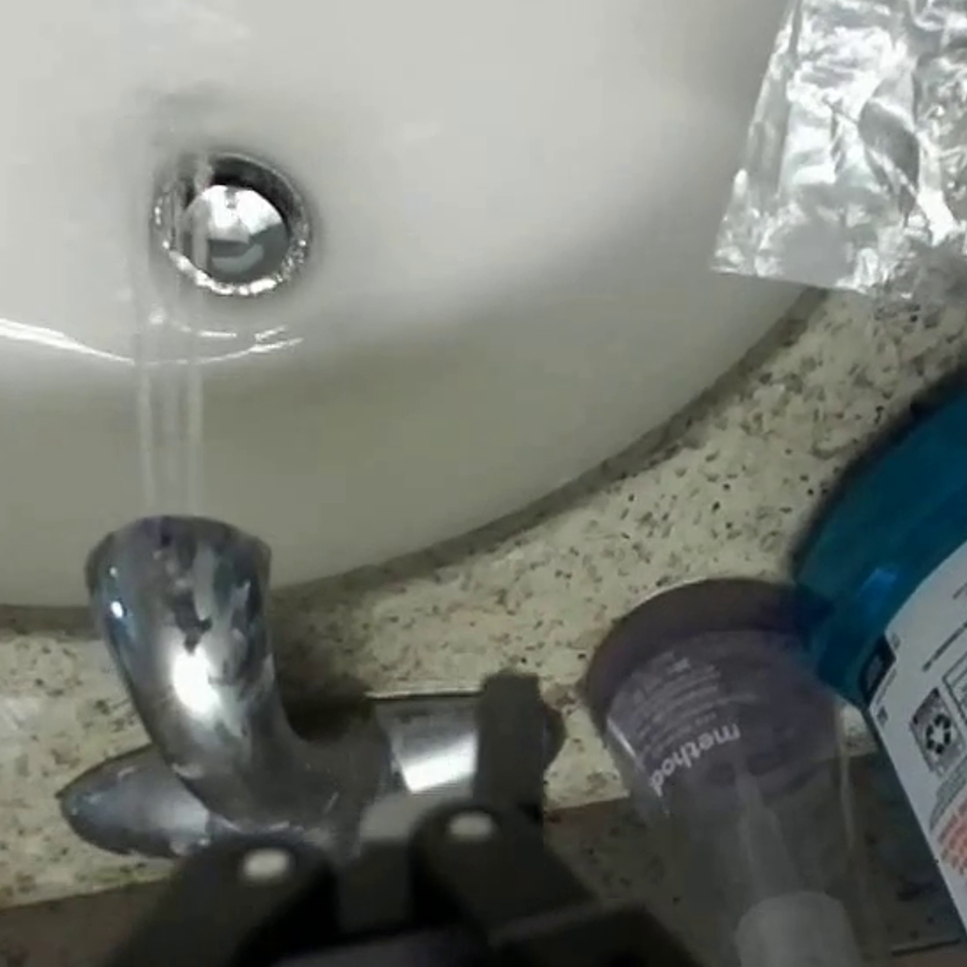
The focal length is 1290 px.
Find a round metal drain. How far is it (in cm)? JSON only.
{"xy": [228, 202], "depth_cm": 42.1}
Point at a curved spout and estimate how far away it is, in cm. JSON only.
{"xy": [182, 569], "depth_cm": 28.8}
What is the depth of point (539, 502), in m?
0.380
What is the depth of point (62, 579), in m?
0.384
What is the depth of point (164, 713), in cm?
29.7
